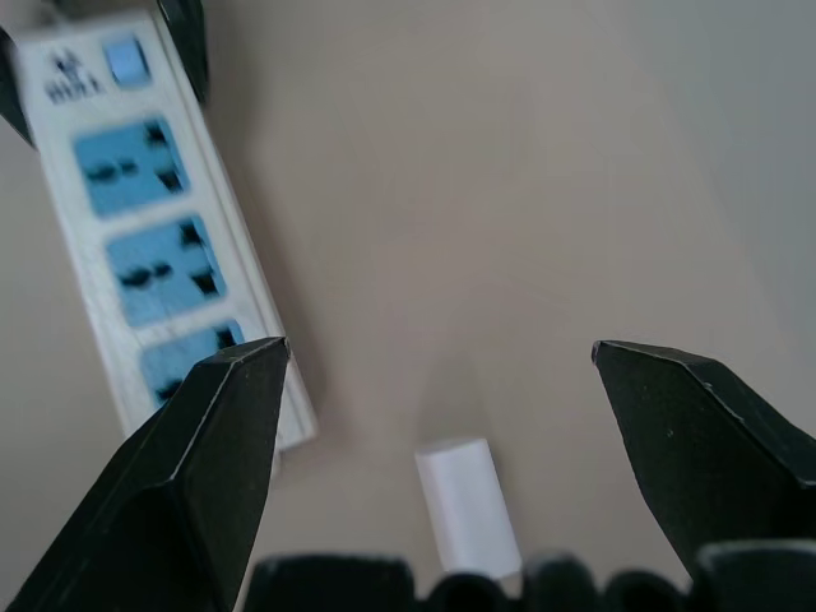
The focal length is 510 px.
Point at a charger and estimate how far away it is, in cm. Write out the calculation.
Position in the image: (468, 504)
Endpoints: (432, 521), (504, 500)
Apparent size = √((504 − 432)² + (521 − 500)²) = 75 px
Actual size ≈ 2.7 cm
Depth = focal length × actual size / apparent size = 510 × 2.7 / 75 = 18.4 cm
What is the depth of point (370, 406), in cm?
21.0
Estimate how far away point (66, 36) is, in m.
0.190
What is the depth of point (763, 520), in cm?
6.2
